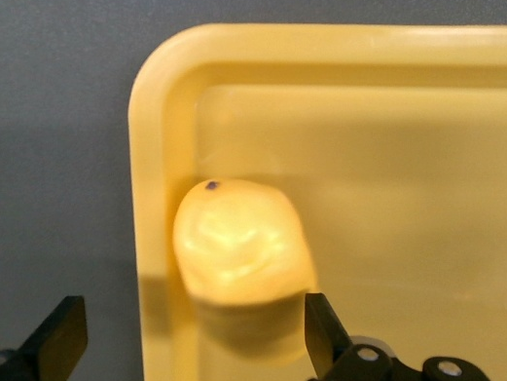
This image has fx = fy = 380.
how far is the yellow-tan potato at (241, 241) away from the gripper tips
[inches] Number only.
1.8
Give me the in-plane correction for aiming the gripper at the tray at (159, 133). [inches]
0.6 to the left / 3.2 up
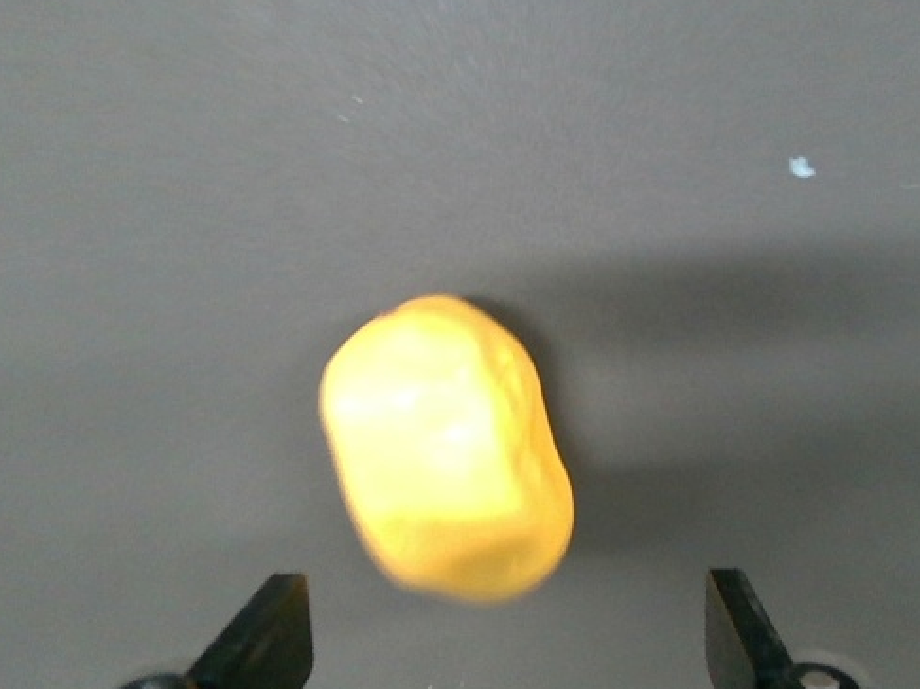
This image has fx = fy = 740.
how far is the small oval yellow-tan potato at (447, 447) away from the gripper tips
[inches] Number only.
1.8
